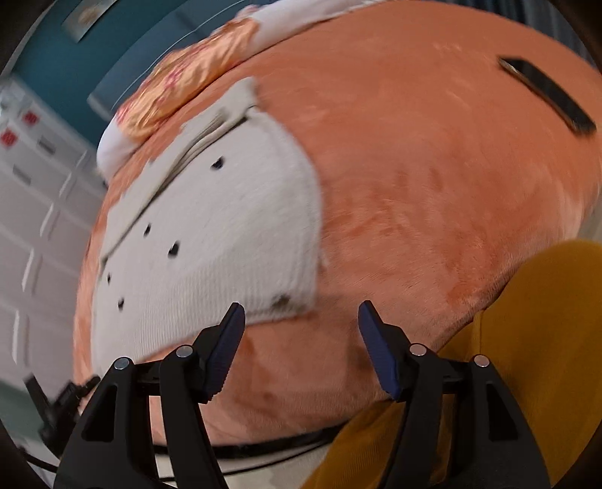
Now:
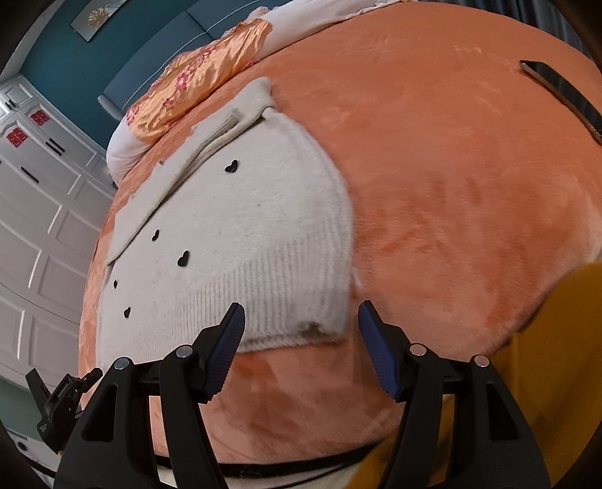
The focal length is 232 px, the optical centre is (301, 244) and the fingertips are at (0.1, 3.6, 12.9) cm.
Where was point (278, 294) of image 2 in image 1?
[256, 275]
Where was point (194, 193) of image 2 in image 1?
[183, 188]
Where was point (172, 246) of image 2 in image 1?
[163, 239]
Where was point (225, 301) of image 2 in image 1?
[210, 284]
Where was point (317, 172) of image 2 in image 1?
[293, 167]
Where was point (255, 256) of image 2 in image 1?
[237, 243]
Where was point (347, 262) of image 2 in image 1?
[315, 244]
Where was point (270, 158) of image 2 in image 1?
[253, 155]
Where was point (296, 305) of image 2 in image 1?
[271, 284]
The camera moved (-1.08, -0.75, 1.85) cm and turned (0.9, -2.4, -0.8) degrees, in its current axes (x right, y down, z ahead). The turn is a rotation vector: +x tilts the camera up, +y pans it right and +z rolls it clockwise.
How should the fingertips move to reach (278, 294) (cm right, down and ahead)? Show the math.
Match in image 1: (256, 275)
Lens distortion: small
Corrected for the turn = (256, 275) rotated by (-0.9, 2.4, 0.8) degrees = (265, 278)
Disparity in y = 278 - 294 = -16 px
Pixels from centre = 278 - 244 = 34 px
Depth = (focal length × move down - pixels from centre × move ahead) / disparity = (232 × (-0.75) - 34 × 1.85) / (-16) = (-174 - 62.9) / (-16) = -236.9 / (-16) = 14.8 cm
Right of the camera = (x - centre x) × depth / focal length = (278 - 301) × 14.8 / 232 = -1.5 cm
Down from the camera = (y - centre y) × depth / focal length = (294 - 244) × 14.8 / 232 = 3.2 cm
From the fingertips = (right, down, depth) - fingertips = (-1.5, 3.2, 14.8) - (0.1, 3.6, 12.9) = (-1.6, -0.4, 1.9) cm
Between the fingers? no
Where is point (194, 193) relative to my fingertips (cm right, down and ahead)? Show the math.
Match in image 1: (183, 188)
Lens distortion: too large to triangulate
Estimated depth ≈ 29.3 cm
Right of the camera ≈ -14.8 cm
Down from the camera ≈ -7.2 cm
From the fingertips = (right, down, depth) - fingertips = (-14.8, -7.2, 29.3) - (0.1, 3.6, 12.9) = (-14.9, -10.8, 16.4) cm
Between the fingers? no
